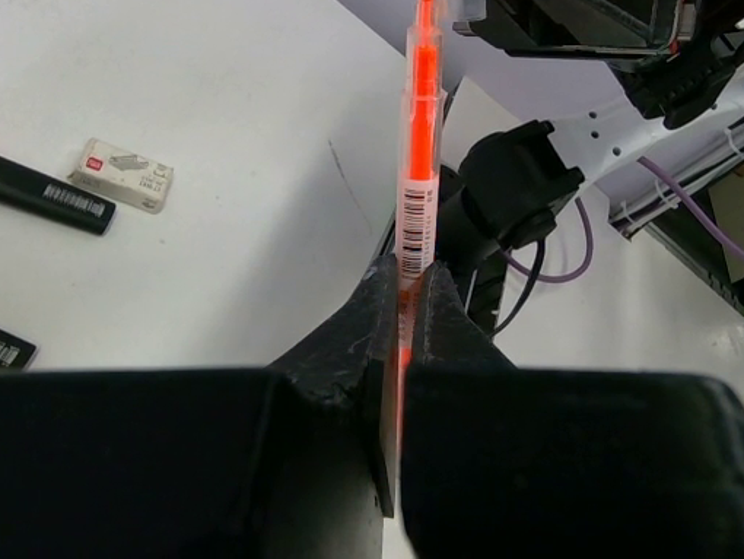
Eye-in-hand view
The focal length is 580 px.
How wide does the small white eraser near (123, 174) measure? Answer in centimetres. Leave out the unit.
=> 3.3
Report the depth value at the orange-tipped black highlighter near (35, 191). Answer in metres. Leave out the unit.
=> 0.329
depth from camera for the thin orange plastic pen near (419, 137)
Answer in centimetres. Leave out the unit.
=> 12.9
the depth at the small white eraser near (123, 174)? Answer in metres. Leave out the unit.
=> 0.365
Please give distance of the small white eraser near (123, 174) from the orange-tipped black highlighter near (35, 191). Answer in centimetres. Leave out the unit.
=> 5.0
